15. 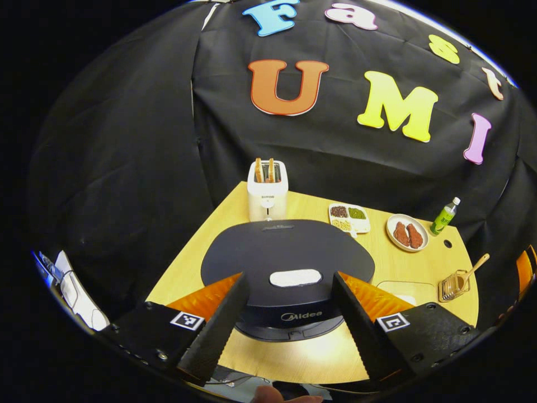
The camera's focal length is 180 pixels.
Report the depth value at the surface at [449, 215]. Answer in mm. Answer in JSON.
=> {"value_mm": 402}
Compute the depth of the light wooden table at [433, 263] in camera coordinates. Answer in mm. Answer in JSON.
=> {"value_mm": 379}
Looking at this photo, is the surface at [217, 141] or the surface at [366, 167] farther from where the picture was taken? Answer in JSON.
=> {"value": "surface at [217, 141]"}
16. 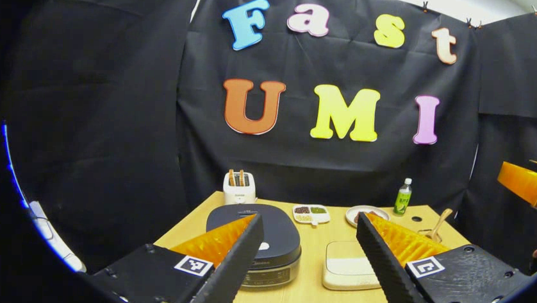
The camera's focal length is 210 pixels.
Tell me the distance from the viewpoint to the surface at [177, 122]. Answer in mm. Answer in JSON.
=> {"value_mm": 1016}
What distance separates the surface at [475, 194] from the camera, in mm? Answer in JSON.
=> {"value_mm": 646}
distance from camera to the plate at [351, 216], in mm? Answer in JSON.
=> {"value_mm": 762}
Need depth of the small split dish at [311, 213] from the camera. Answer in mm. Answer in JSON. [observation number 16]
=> {"value_mm": 812}
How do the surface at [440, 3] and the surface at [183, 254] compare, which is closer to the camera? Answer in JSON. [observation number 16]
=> {"value": "surface at [183, 254]"}
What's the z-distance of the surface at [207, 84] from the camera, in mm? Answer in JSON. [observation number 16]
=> {"value_mm": 964}
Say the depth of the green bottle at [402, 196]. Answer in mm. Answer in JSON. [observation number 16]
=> {"value_mm": 709}
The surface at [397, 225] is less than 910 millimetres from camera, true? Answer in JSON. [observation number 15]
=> {"value": true}
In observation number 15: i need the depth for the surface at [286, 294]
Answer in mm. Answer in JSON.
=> {"value_mm": 133}
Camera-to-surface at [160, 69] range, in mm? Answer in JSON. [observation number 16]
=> {"value_mm": 822}
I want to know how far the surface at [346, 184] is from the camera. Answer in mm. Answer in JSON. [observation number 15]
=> {"value_mm": 705}
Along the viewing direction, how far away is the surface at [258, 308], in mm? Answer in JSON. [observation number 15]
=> {"value_mm": 123}
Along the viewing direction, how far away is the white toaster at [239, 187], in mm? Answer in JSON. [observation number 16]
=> {"value_mm": 726}
